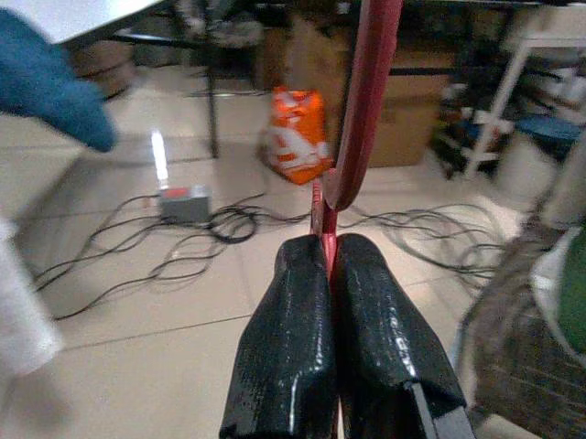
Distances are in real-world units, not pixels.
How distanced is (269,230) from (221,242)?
0.528ft

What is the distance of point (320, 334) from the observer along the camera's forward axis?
6.1cm

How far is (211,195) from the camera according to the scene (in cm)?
128.0

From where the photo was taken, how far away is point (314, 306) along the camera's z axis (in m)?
0.07

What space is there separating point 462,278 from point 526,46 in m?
0.79

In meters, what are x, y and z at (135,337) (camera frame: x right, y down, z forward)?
(-0.371, 0.270, 0.856)

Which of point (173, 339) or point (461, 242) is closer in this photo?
point (173, 339)

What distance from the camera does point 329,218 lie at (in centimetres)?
9.4

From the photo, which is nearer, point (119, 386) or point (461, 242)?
point (119, 386)

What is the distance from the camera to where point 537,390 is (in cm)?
45.1

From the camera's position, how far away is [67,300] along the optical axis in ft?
2.96

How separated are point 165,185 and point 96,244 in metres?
0.32

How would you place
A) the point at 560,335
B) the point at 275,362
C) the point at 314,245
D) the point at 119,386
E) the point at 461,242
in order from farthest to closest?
the point at 461,242 > the point at 119,386 > the point at 560,335 > the point at 314,245 > the point at 275,362

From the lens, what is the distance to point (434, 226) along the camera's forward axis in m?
1.29

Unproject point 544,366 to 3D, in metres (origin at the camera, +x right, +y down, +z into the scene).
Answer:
(0.304, 0.180, 0.458)

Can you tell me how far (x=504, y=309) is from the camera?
0.55m

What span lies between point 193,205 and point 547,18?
1248mm
